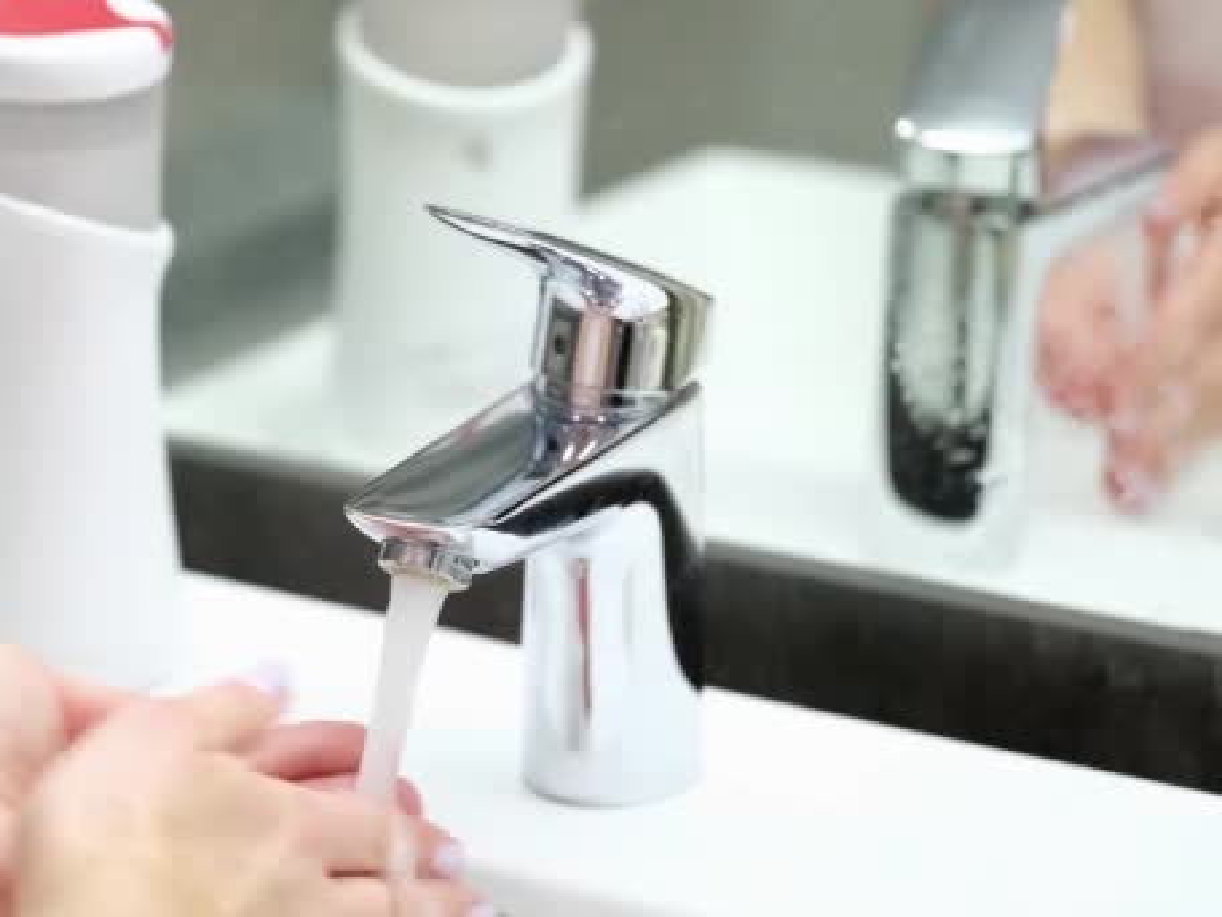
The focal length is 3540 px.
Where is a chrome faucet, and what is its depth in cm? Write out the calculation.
Pixel: (582, 518)
Opposite edges: (561, 239), (604, 803)
Apparent size = √((604 − 561)² + (803 − 239)²) = 566 px
Actual size ≈ 15.0 cm
Depth = focal length × actual size ÷ apparent size = 3540 × 15.0 ÷ 566 = 93.8 cm
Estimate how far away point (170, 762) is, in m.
0.88
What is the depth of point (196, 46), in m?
1.19
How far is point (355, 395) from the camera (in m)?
1.20
